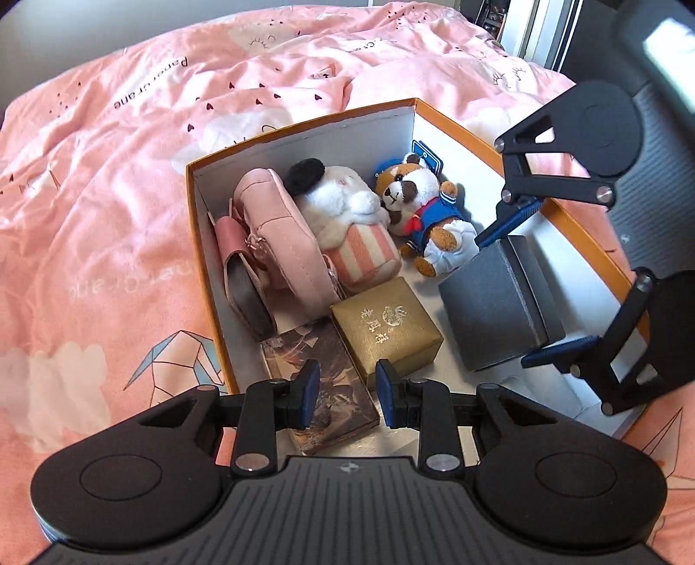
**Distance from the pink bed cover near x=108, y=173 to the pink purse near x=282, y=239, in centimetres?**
29.8 cm

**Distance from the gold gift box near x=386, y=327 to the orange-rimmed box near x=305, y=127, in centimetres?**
17.3 cm

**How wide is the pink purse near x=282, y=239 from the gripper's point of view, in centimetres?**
4.4 cm

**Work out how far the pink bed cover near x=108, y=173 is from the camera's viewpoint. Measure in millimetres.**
307 mm

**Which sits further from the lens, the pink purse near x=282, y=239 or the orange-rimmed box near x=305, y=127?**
the orange-rimmed box

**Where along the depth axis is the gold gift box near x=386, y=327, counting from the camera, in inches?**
8.4 in

